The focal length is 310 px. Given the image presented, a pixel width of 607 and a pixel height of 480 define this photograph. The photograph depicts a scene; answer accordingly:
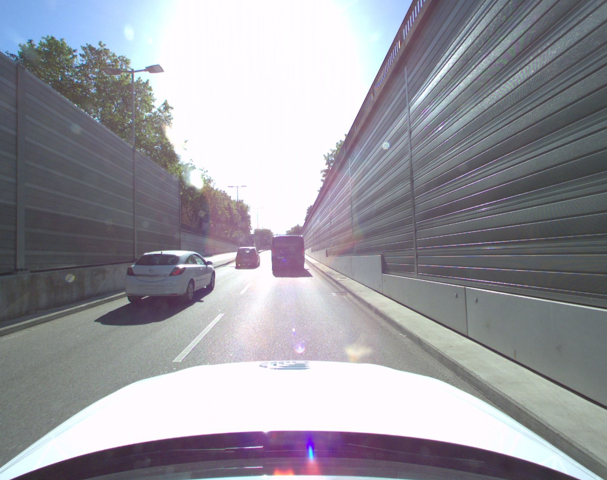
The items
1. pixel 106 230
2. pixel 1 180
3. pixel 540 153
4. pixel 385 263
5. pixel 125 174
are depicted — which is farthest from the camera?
pixel 125 174

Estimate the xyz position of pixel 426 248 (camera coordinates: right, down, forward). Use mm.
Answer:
(2293, 152, 6009)

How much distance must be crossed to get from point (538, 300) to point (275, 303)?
5946 millimetres

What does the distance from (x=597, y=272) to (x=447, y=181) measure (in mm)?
2675

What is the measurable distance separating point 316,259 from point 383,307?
2041 centimetres

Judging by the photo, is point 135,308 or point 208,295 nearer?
point 135,308

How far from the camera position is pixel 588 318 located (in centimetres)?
287

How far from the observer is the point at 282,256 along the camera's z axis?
59.4ft

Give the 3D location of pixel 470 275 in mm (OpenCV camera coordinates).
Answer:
(2381, 507, 4648)

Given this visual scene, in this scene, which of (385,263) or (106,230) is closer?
(385,263)

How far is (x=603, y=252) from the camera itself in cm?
278

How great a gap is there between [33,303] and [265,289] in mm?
6535

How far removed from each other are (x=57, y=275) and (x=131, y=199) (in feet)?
15.3

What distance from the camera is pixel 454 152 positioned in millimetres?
4972

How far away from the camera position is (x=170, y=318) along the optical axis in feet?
21.6

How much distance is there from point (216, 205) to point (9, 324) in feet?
209

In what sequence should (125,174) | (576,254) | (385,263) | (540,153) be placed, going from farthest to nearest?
(125,174)
(385,263)
(540,153)
(576,254)

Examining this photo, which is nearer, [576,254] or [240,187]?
[576,254]

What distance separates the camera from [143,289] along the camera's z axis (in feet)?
23.4

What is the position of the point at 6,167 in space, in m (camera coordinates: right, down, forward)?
(-6.10, -1.47, 5.85)

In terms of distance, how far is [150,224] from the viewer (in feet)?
41.0

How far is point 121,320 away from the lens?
20.1ft

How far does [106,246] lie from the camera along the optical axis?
929 cm
